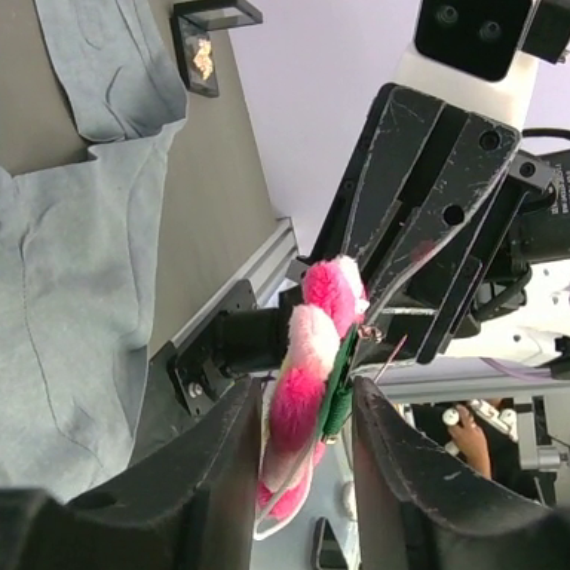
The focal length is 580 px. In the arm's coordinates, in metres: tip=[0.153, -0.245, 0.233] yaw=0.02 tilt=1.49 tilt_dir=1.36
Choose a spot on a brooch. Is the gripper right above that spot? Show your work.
Brooch: pixel (308, 356)
Going straight down, the gripper lands: left of the image
Offset right in the image ≈ -0.014 m, after correcting for the viewing angle (in raw pixels, the point is right of the landing spot)
Offset up in the image ≈ 0.003 m
Image right, in the arm's axes = (cos(yaw), sin(yaw)) = (cos(0.02), sin(0.02)) = (1.000, 0.020)
Image up, in the arm's axes = (-sin(yaw), cos(yaw)) = (-0.020, 1.000)
Move = offset right · image right + offset up · image up = -0.014 · (1.000, 0.020) + 0.003 · (-0.020, 1.000) = (-0.014, 0.003) m
Goal = tip + move = (0.153, -0.245) + (-0.014, 0.003) = (0.139, -0.242) m
Distance to move = √((-0.014)² + 0.003²) = 0.014 m
Lined up (within 0.02 m)? 0.014 < 0.02, so yes
